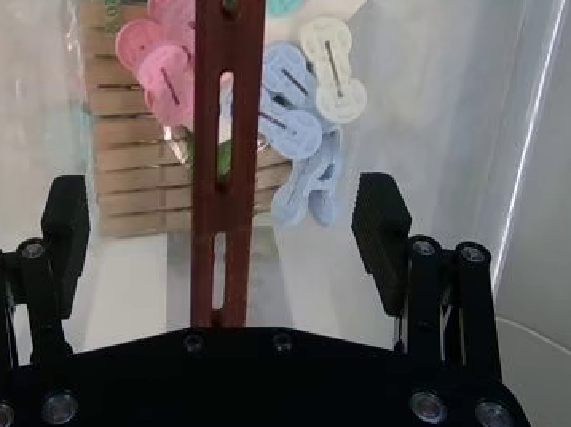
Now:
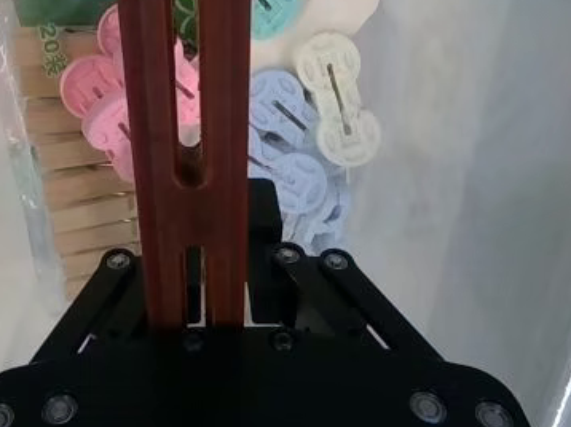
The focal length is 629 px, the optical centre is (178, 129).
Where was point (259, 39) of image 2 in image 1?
[273, 16]
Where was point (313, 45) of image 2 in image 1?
[315, 25]
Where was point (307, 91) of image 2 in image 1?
[308, 62]
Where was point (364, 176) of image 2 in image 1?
[355, 143]
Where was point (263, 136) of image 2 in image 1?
[273, 97]
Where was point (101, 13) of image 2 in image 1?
out of view
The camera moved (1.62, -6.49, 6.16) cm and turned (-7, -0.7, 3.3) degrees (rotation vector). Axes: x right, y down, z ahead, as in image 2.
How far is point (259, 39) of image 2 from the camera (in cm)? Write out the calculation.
In image 1: (273, 16)
Lens distortion: small
Without the rotation = (273, 16) rotated by (7, 0.7, -3.3) degrees = (275, -72)
Disparity in y = -72 - 39 = -111 px
Pixels from centre = -72 - 129 = -201 px
Depth = (focal length * move down - pixels from centre * move ahead) / disparity = (629 * (-6.49) - (-201) * 6.16) / (-111) = (-4082.21 - (-1238.16)) / (-111) = -2844.05 / (-111) = 25.6 cm
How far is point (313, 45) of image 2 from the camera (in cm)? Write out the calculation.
In image 1: (315, 25)
Lens distortion: small
Without the rotation = (315, 25) rotated by (7, 0.7, -3.3) degrees = (319, -65)
Disparity in y = -65 - 45 = -110 px
Pixels from centre = -65 - 129 = -194 px
Depth = (focal length * move down - pixels from centre * move ahead) / disparity = (629 * (-6.49) - (-194) * 6.16) / (-110) = (-4082.21 - (-1195.04)) / (-110) = -2887.17 / (-110) = 26.2 cm
